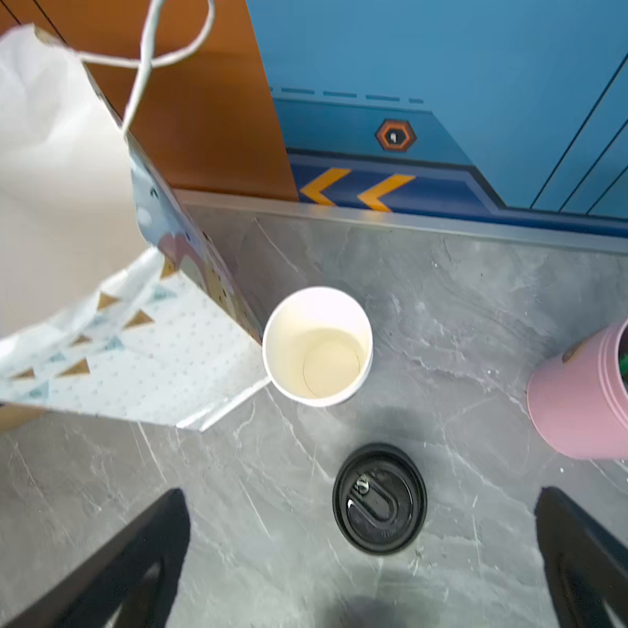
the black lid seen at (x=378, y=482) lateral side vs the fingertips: Right
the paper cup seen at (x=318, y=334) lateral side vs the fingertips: Left
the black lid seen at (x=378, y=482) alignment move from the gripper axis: Right by 1.3 centimeters and down by 19.3 centimeters
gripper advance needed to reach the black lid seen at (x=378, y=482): 16.1 centimeters
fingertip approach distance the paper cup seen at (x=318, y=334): 22.9 centimeters
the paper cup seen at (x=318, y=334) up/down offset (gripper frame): Down by 8.6 centimeters
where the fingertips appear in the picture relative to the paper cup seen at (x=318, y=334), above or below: Below
